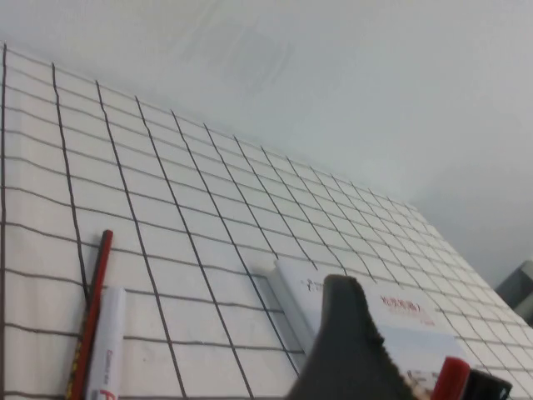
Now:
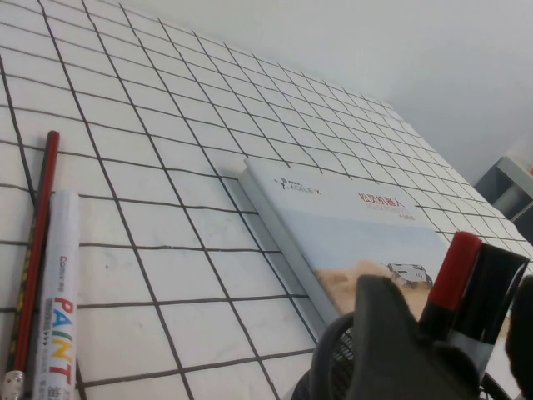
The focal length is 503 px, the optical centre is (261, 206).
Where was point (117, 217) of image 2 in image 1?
[157, 311]
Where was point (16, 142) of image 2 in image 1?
[75, 240]
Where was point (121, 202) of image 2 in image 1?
[160, 297]
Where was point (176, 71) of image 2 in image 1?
[217, 172]
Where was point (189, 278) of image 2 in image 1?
[217, 375]
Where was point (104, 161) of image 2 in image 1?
[149, 257]
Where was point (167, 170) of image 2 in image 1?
[203, 267]
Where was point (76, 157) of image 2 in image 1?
[125, 254]
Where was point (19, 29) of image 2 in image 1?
[84, 134]
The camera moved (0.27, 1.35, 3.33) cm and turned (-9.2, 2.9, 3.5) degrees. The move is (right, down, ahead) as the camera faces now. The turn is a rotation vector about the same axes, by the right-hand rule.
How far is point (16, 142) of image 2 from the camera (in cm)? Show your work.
Same point in image 1: (75, 240)
Lens distortion: small
Without the rotation = (75, 240) rotated by (9.2, -2.9, -3.5) degrees = (45, 171)
Disparity in x = 45 − 16 = 29 px
Pixels from centre = 45 − 261 = -216 px
Depth = (focal length × move right − pixels from centre × move ahead) ÷ disparity = (503 × 0.27 − (-216) × 3.33) ÷ 29 = (135.81 − (-719.28)) ÷ 29 = 855.09 ÷ 29 = 29.5 cm
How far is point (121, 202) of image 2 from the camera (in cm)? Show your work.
Same point in image 1: (160, 297)
Lens distortion: small
Without the rotation = (160, 297) rotated by (9.2, -2.9, -3.5) degrees = (138, 223)
Disparity in y = 223 − 202 = 21 px
Pixels from centre = 223 − 206 = 17 px
Depth = (focal length × move down − pixels from centre × move ahead) ÷ disparity = (503 × 1.35 − 17 × 3.33) ÷ 21 = (679.05 − 56.61) ÷ 21 = 622.44 ÷ 21 = 29.6 cm
